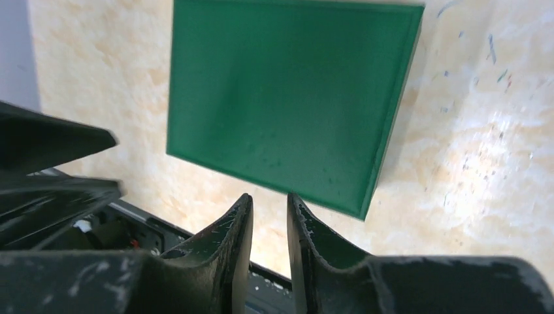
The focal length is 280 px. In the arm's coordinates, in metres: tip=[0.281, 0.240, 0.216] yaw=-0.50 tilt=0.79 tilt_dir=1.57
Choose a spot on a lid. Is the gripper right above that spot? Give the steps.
Lid: at (287, 98)
Spot straight below the gripper: (326, 160)
Error right in the image ~ -0.037 m
Error up in the image ~ 0.053 m
Image right, in the arm's axes = (cos(yaw), sin(yaw)) = (cos(-0.50), sin(-0.50)) = (0.878, -0.479)
Image up, in the arm's axes = (-sin(yaw), cos(yaw)) = (0.479, 0.878)
Move = error right * image right + error up * image up = -0.037 * (0.878, -0.479) + 0.053 * (0.479, 0.878) = (-0.007, 0.064) m
Target = tip + move = (0.281, 0.240) + (-0.007, 0.064) = (0.274, 0.304) m
Distance to move = sqrt((-0.007)**2 + 0.064**2) = 0.064 m
Lined up (within 0.02 m)? 0.064 >= 0.02, so no
